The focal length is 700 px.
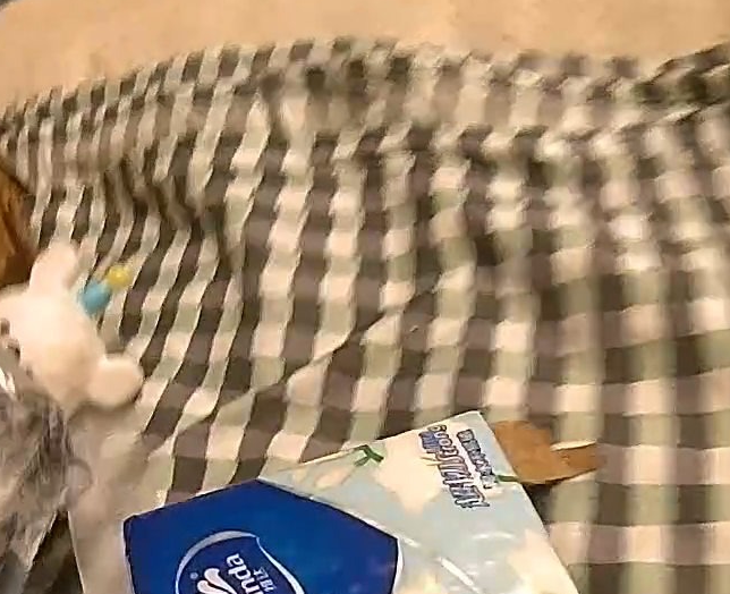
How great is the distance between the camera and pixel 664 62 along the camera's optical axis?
23.5 cm

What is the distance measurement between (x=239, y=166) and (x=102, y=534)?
0.462 ft

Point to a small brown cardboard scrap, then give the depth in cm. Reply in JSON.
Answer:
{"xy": [540, 455], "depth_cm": 15.7}

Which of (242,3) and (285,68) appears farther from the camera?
(242,3)

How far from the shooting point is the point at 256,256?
225mm

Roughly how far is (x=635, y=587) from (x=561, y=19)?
0.23 m

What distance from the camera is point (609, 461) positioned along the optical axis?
0.15 meters

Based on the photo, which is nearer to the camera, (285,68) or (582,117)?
(582,117)

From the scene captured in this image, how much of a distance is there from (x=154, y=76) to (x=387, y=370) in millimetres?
207

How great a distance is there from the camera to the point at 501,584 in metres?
0.10

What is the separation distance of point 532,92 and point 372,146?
0.201 ft

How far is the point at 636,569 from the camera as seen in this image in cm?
13.0

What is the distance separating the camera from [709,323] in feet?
0.53

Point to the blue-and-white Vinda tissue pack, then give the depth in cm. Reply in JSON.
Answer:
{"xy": [347, 593], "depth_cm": 9.9}

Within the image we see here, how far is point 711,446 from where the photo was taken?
14.5cm

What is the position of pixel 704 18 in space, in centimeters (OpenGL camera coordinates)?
(12.9, 11.5, -23.6)

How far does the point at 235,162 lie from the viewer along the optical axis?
0.25 meters

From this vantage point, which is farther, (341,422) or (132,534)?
(341,422)

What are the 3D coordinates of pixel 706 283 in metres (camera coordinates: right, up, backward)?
(0.090, 0.007, -0.171)
